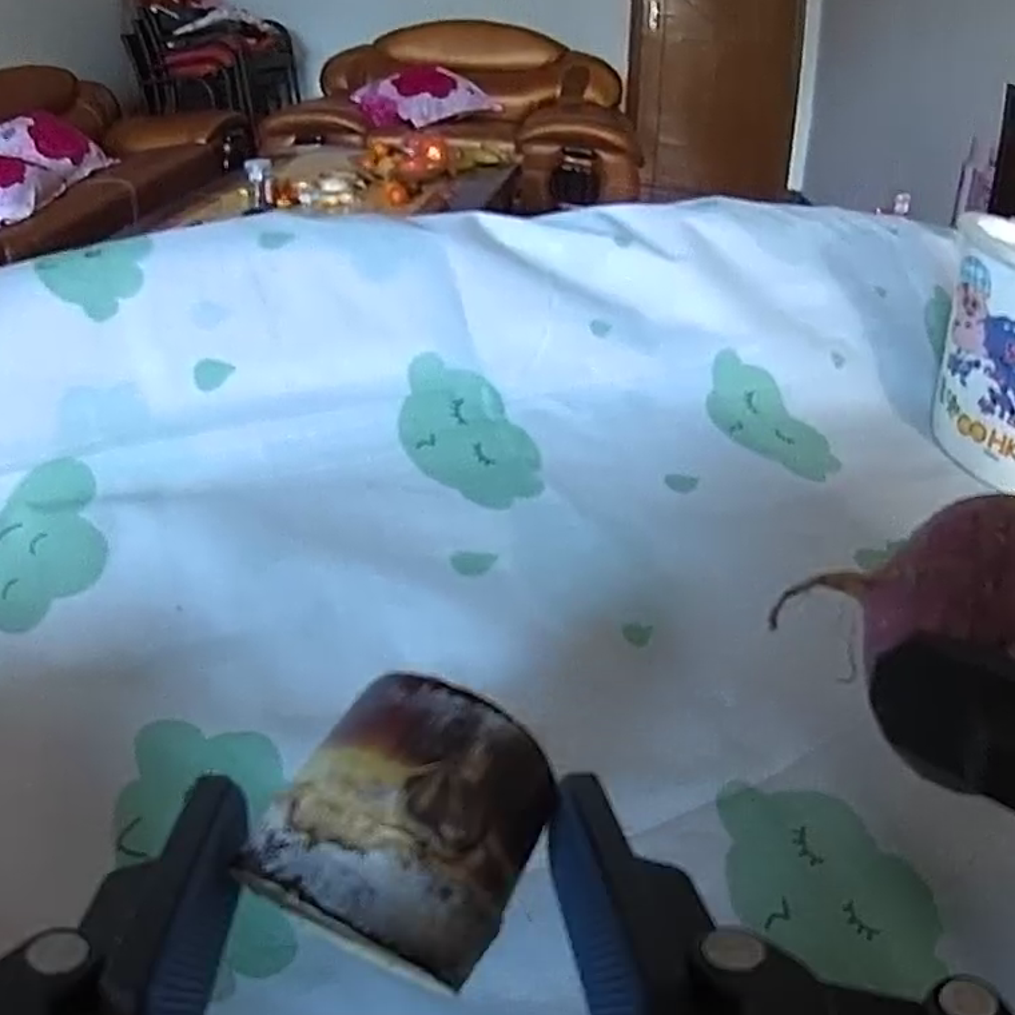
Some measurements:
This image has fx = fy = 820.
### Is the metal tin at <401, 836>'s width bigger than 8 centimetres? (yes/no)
no

